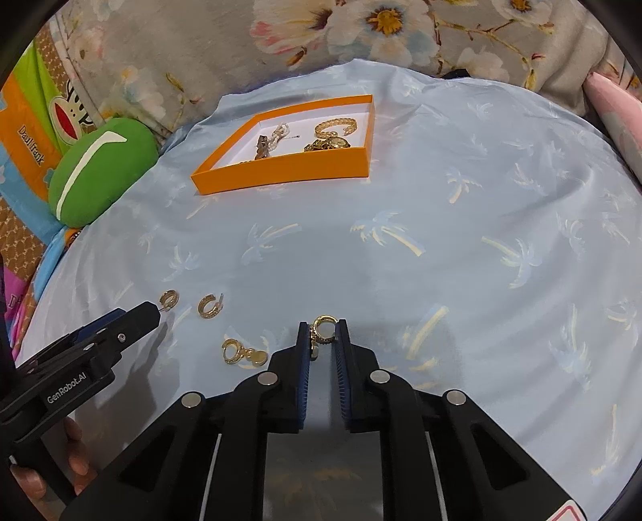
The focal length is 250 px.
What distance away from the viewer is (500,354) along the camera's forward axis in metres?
0.098

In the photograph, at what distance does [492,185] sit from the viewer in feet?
0.588

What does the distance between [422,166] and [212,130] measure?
1.422 ft

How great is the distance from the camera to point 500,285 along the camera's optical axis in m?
0.121

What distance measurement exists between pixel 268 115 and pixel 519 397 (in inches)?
18.68

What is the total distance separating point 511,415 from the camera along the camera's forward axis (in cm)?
7.6

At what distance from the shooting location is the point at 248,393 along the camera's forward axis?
0.069 m

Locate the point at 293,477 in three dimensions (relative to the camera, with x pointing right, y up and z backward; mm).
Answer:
(-14, -95, -84)

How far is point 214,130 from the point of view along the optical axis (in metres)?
0.420

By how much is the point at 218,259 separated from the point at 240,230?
1.31 inches

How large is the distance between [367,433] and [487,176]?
0.235 m

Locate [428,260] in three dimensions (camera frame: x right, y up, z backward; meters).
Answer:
(0.066, 0.006, -0.145)

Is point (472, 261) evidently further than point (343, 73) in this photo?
No

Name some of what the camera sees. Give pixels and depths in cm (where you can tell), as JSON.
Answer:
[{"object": "orange tray", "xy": [281, 172], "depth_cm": 23.1}, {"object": "sheet", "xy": [462, 260], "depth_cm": 13.9}, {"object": "small gold hoop earring", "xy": [322, 326]}]

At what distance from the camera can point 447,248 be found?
14.7 centimetres

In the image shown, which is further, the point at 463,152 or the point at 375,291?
the point at 463,152

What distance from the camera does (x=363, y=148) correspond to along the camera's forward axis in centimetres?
19.4
